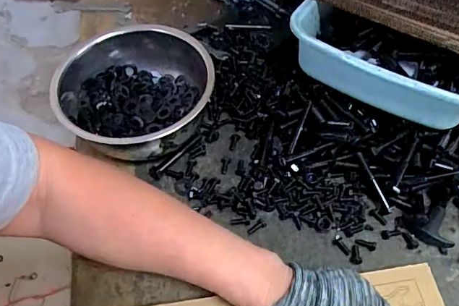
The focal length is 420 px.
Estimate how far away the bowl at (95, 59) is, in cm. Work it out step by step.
Edge pixels: (49, 92), (212, 92)
Physical size ≈ 18.5 cm
Apparent size = 212 − 49 = 163 px
Distance = focal length × physical size ÷ apparent size = 420 × 18.5 ÷ 163 = 47.7 cm
